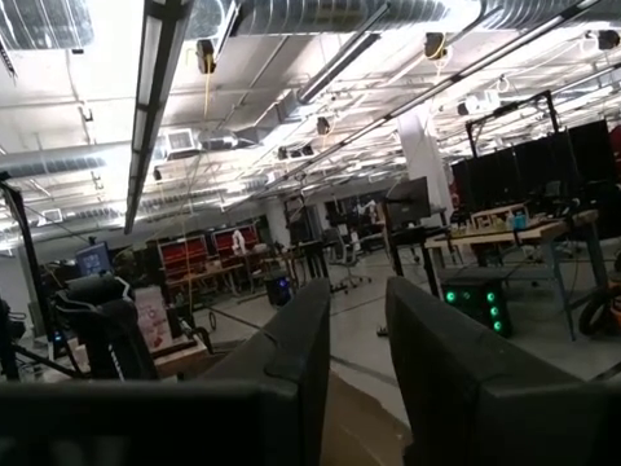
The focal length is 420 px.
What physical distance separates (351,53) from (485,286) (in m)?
2.42

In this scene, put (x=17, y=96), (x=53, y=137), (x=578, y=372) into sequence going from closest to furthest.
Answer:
(x=578, y=372)
(x=17, y=96)
(x=53, y=137)

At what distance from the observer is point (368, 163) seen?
5798mm

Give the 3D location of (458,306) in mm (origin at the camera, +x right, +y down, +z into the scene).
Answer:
(1262, 621, 3559)

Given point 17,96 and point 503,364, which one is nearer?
point 503,364

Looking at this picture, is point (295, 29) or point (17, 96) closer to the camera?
point (295, 29)

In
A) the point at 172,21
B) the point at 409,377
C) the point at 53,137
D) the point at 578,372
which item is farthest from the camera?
the point at 53,137

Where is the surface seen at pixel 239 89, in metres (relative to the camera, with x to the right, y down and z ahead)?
(-0.779, -1.584, 4.644)

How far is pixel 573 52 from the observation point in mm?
5175

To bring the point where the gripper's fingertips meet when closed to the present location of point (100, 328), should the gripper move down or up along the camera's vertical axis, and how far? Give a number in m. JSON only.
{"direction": "down", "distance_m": 0.108}

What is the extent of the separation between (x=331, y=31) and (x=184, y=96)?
2.05 m

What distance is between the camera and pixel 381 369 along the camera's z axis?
10.922 feet

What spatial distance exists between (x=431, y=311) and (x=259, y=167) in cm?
586.0

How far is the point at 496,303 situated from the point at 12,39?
3.63 meters

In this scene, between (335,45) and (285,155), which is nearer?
(335,45)

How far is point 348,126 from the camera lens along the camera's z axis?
573.1cm

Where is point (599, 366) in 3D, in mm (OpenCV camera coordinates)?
(1734, 802, 2478)

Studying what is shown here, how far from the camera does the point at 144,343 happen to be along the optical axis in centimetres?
55.5

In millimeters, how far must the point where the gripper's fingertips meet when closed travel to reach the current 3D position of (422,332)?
31

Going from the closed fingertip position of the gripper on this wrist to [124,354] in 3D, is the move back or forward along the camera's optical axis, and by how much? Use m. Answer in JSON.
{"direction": "forward", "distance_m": 0.424}

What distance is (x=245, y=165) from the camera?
5777mm

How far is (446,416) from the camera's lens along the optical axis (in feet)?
0.23

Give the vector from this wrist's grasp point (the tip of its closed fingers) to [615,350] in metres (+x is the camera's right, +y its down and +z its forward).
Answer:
(1.936, 0.730, 2.531)

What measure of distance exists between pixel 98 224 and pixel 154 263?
34.58 inches

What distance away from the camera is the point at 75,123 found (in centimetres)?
443.1

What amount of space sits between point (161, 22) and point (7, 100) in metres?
2.76

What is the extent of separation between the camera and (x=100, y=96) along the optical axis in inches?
159.60
